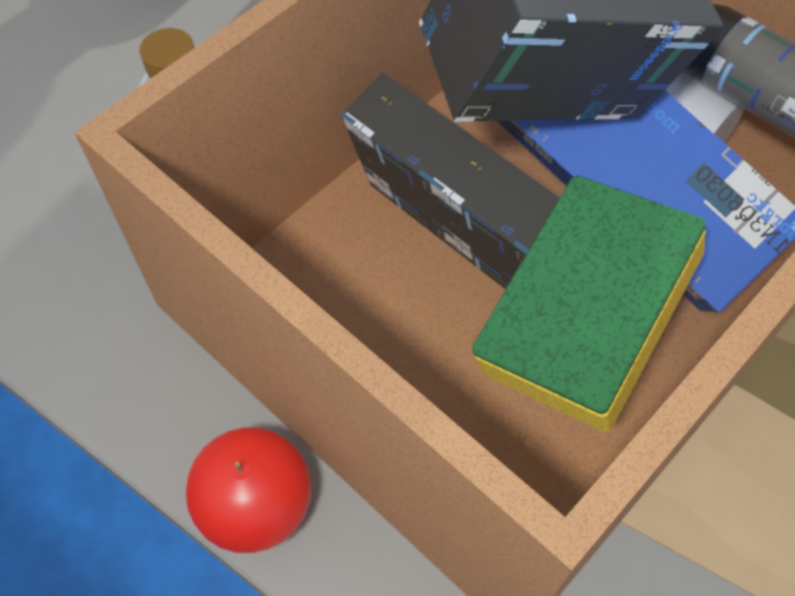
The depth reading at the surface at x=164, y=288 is 529 mm.
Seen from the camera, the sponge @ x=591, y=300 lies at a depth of 434 mm.
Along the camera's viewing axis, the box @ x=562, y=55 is 427 mm out.
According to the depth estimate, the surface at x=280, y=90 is 516 mm from the camera.
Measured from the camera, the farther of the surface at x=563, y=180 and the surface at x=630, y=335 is the surface at x=563, y=180.
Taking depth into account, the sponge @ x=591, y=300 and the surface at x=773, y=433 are 182 mm apart.
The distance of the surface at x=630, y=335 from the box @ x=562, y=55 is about 135 mm.
